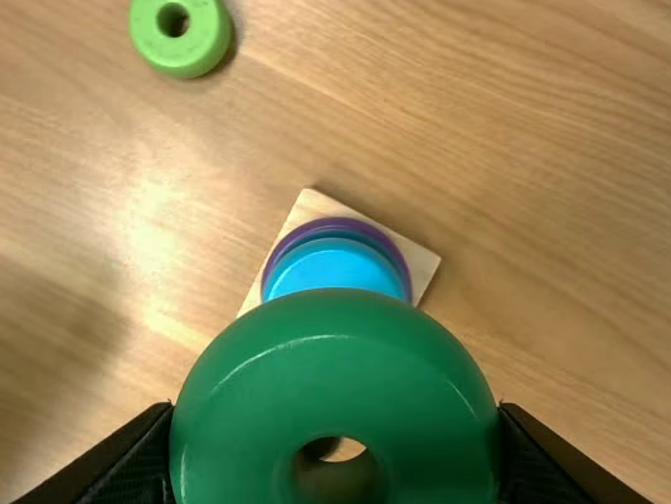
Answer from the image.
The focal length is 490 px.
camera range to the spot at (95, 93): 0.27 m
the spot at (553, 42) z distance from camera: 0.27 m
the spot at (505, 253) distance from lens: 0.28 m
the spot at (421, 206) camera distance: 0.28 m
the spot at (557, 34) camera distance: 0.27 m
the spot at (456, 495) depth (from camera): 0.08 m
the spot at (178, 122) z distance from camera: 0.28 m
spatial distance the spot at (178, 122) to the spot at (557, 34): 0.22 m
